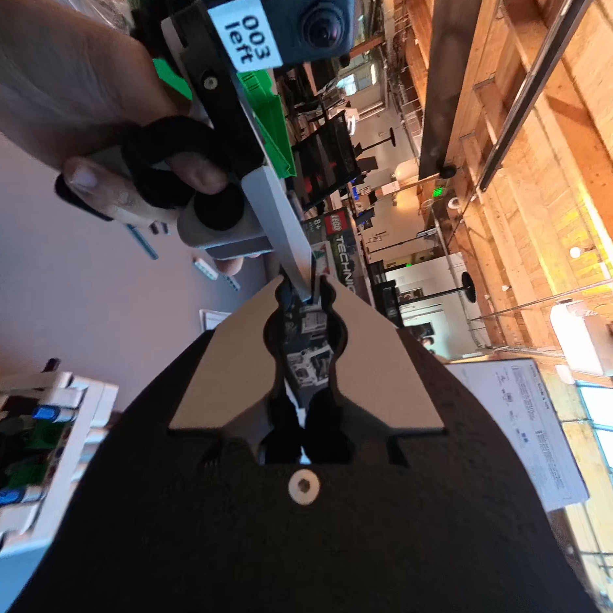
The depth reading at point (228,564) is 4.1cm.
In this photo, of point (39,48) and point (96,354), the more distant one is point (96,354).
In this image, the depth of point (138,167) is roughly 12.1cm.
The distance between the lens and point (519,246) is 489.4cm.
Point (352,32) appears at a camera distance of 15.2cm.
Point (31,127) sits 12.9cm from the camera.
